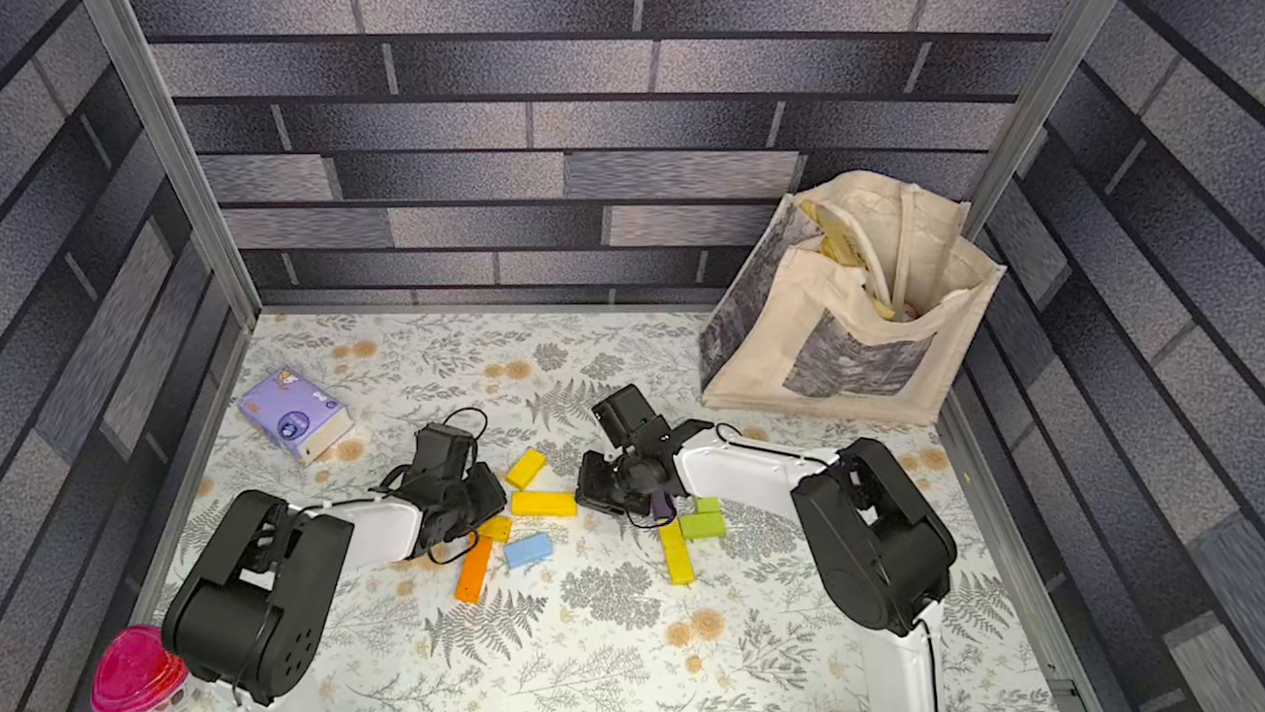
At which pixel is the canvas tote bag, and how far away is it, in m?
(846, 294), 0.889 m
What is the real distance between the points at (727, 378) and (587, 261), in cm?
31.9
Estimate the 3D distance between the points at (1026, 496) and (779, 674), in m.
0.47
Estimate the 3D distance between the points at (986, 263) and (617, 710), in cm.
71.0
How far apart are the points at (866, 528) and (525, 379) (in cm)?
67.3
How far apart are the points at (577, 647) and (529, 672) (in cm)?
6.5
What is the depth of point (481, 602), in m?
0.91
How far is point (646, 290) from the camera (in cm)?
125.7
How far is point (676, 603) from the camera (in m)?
0.91
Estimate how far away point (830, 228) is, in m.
0.98
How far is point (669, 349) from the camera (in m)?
1.18
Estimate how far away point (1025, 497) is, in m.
1.00
